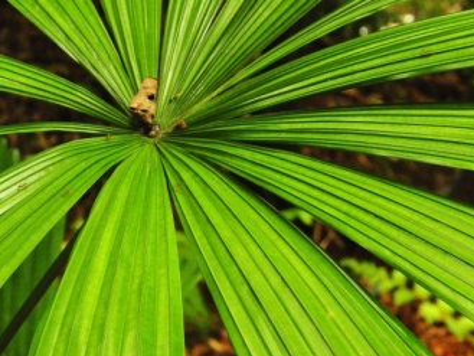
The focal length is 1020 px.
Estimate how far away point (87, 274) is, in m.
0.830
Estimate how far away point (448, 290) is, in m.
0.813
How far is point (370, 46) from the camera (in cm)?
91.4
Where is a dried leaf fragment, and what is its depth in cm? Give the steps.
Pixel: (146, 101)
Endpoints: (141, 120), (150, 78)
Apparent size = √((150 - 141)² + (120 - 78)²) = 43 px
True size ≈ 3.8 cm
Distance from the camera = focal length × true size / apparent size = 1020 × 3.8 / 43 = 90.1 cm
